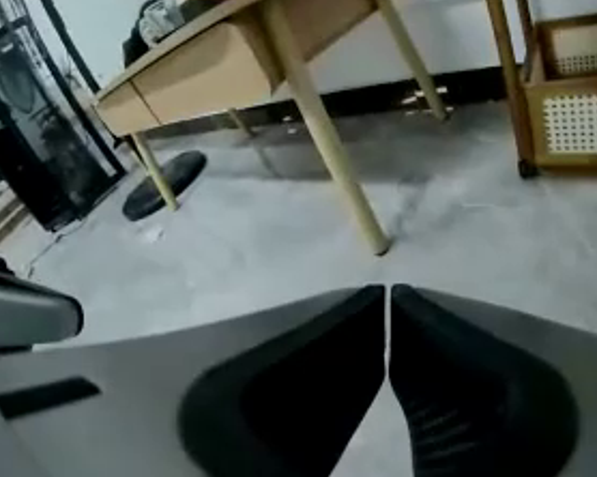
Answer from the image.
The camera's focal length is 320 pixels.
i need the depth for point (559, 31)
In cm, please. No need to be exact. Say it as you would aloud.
forty-two centimetres
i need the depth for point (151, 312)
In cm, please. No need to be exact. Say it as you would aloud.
eighty-five centimetres
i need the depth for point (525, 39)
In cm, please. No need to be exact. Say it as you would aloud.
forty-six centimetres
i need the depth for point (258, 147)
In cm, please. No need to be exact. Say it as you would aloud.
one hundred twenty-four centimetres
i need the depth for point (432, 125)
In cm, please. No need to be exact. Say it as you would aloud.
seventy-four centimetres
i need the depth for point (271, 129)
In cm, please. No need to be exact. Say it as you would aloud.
one hundred thirty-two centimetres
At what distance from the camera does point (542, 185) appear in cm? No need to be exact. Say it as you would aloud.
forty-five centimetres
